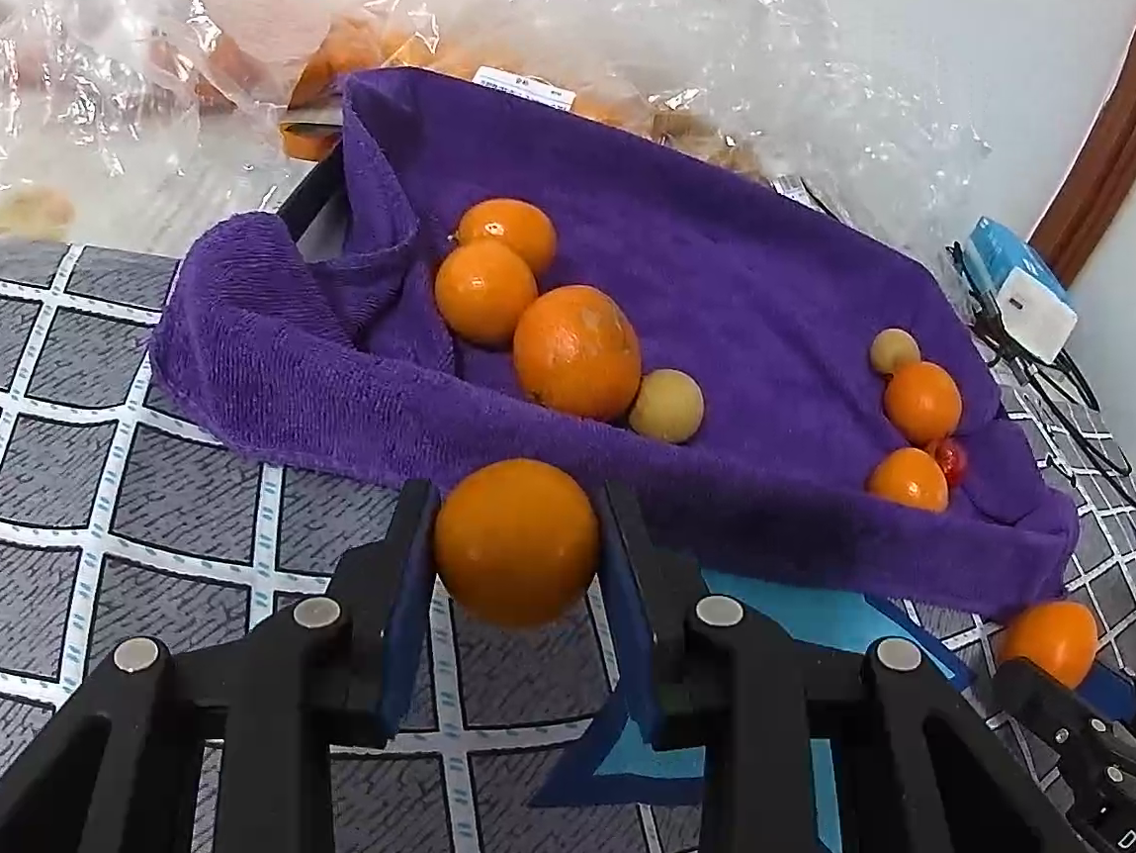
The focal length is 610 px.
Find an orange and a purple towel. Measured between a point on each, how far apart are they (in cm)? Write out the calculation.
Orange: at (576, 348), depth ≈ 16.4 cm
Purple towel: at (329, 366), depth ≈ 13.3 cm
Offset in the image plane ≈ 5.9 cm
Depth offset = 16.4 - 13.3 = 3.1 cm
Straight-line distance = √(offset in the image plane² + depth offset²) = √(5.9² + 3.1²) = 6.7 cm
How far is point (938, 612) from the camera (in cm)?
17.0
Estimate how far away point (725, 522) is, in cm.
14.9
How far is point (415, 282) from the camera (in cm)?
19.8
